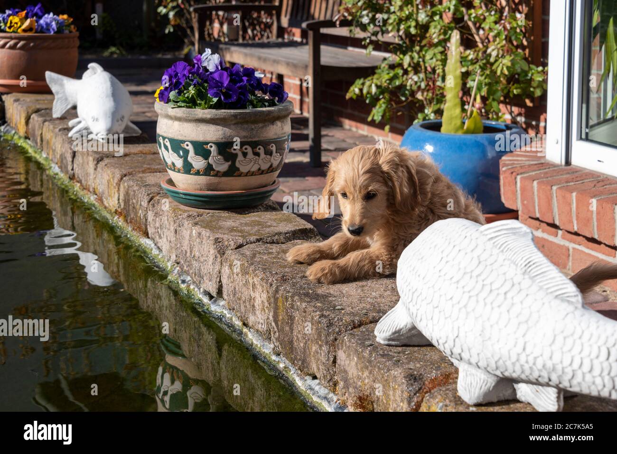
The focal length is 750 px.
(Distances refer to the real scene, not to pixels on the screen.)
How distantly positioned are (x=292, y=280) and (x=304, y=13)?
5657 millimetres

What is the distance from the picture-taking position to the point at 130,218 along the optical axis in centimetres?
435

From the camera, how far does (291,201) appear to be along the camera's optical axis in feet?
15.2

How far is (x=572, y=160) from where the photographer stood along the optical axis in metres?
3.54

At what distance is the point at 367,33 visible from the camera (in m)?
6.45

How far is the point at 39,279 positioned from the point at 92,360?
960mm

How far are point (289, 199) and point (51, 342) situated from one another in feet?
6.69

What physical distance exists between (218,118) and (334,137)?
335cm

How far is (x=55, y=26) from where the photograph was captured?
7242 millimetres

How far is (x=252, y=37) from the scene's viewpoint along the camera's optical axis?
9.60 meters

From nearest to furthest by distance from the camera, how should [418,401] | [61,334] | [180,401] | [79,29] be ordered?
[418,401] → [180,401] → [61,334] → [79,29]

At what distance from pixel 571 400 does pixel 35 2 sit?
14113 millimetres

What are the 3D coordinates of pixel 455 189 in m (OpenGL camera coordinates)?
(0.57, 0.15, -2.92)

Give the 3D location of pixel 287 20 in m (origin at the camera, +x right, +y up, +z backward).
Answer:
(-0.23, 2.25, -8.17)

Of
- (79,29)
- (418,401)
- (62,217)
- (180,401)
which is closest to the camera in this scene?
(418,401)

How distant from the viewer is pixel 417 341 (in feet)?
7.43

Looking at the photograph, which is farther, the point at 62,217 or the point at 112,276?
the point at 62,217

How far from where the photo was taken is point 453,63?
423 cm

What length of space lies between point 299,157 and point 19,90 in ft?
10.6

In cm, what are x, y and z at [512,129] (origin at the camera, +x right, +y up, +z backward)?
(113, 54, -416)

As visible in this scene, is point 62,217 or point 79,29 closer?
point 62,217

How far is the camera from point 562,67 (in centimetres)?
354

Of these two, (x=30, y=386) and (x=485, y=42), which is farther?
(x=485, y=42)
